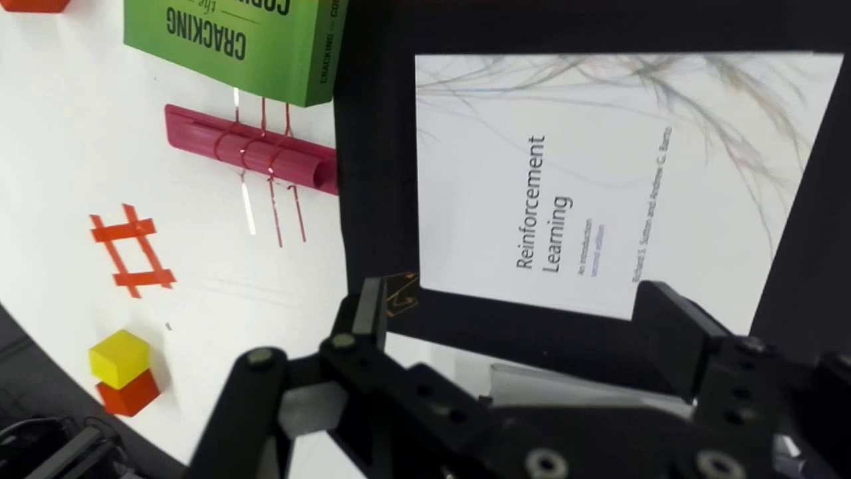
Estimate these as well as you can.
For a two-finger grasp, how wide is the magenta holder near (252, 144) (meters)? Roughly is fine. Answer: 0.04
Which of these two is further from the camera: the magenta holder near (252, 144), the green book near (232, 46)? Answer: magenta holder
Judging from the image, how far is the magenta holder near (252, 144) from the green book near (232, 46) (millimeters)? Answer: 95
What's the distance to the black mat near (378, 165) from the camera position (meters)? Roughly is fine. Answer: 0.39
